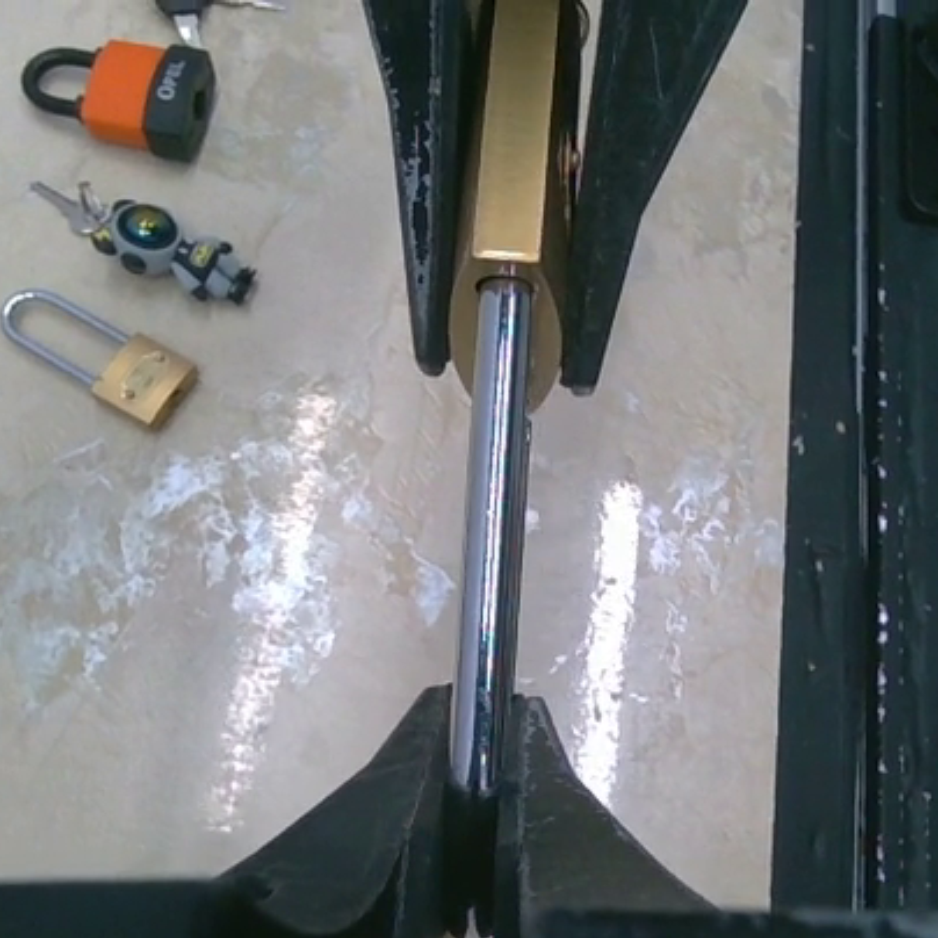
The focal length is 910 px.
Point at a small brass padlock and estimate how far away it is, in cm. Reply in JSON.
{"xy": [149, 377], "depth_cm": 33.4}
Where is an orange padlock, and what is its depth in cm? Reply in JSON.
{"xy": [149, 94], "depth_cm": 35.5}
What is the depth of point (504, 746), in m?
0.113
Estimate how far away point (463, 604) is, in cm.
11.4
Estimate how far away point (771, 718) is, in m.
0.350
